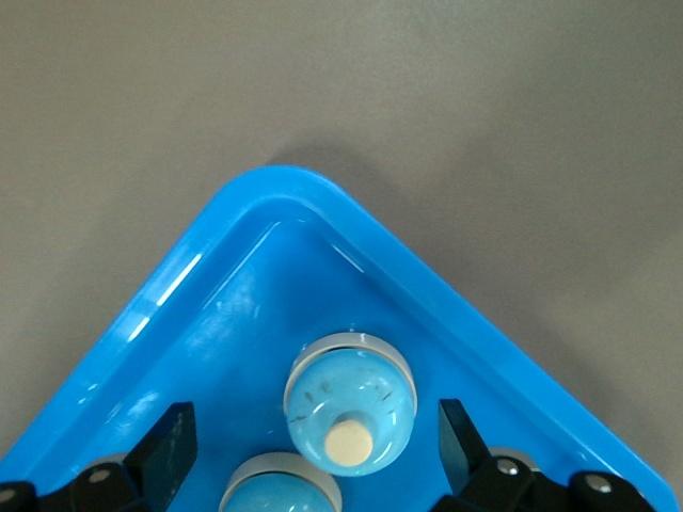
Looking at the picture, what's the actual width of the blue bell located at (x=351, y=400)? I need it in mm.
around 59 millimeters
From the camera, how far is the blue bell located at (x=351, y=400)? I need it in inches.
around 6.6 inches
